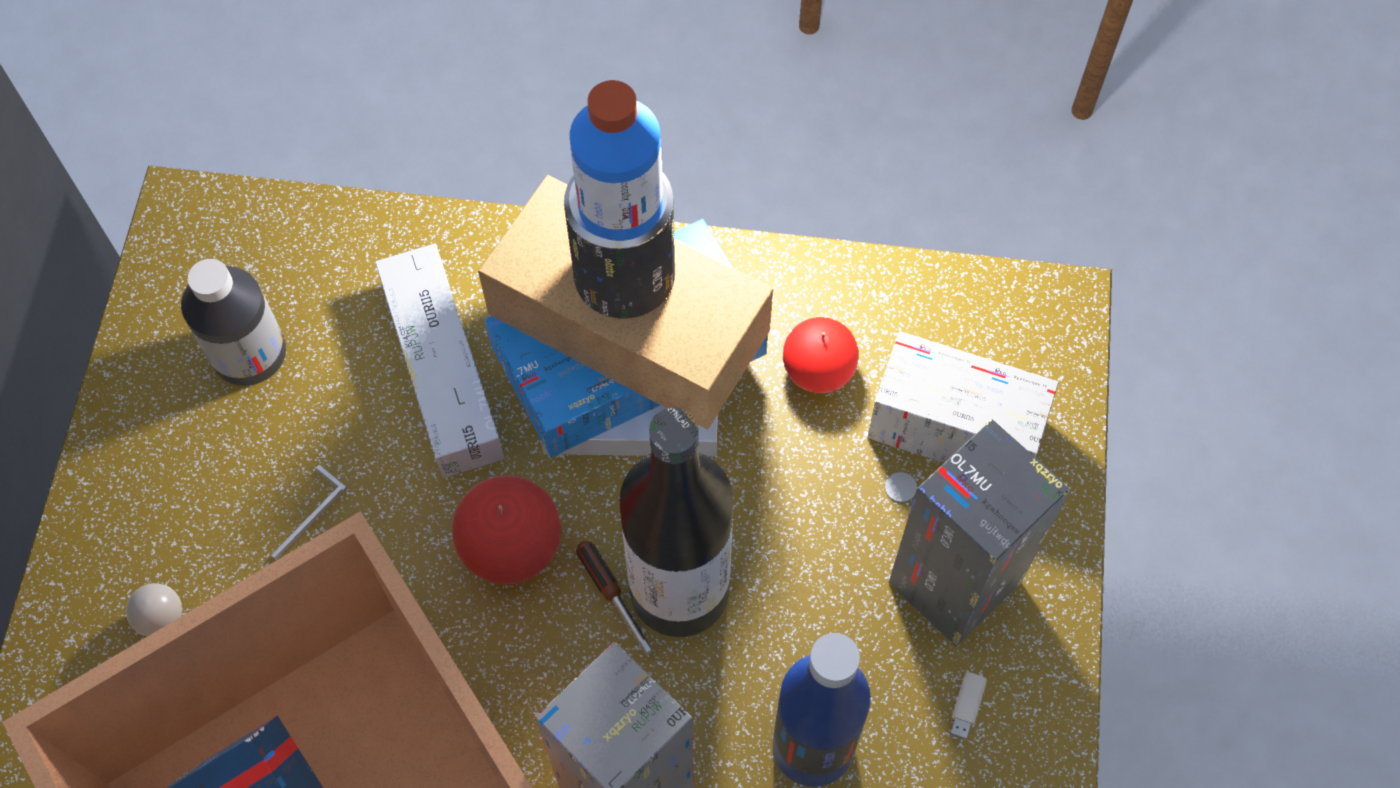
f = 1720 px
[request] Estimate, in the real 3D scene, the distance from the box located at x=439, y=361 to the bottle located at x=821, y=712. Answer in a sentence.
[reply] The direct distance between the box located at x=439, y=361 and the bottle located at x=821, y=712 works out to 0.44 m.
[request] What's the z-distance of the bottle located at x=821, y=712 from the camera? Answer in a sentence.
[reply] The bottle located at x=821, y=712 lies at roughly 1.10 m from the camera.
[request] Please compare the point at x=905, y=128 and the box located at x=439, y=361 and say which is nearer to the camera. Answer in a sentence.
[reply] In the depth comparison of the point at x=905, y=128 and the box located at x=439, y=361, the closer one is the box located at x=439, y=361.
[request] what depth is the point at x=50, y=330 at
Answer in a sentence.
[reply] Along the camera's viewing axis, the point at x=50, y=330 is 1.53 m out.
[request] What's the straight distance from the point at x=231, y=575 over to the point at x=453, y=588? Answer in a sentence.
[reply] The vector from the point at x=231, y=575 to the point at x=453, y=588 has a length of 0.17 m.
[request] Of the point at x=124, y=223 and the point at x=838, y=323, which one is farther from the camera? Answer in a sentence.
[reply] Of the point at x=838, y=323 and the point at x=124, y=223, the one farther from the camera is the point at x=124, y=223.
